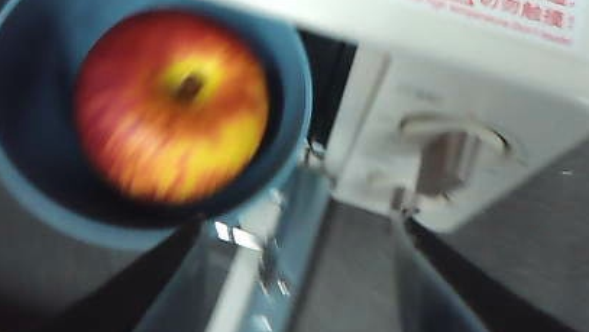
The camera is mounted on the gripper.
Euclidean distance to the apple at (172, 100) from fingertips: 10.9 centimeters
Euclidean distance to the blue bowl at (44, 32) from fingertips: 17.1 centimeters
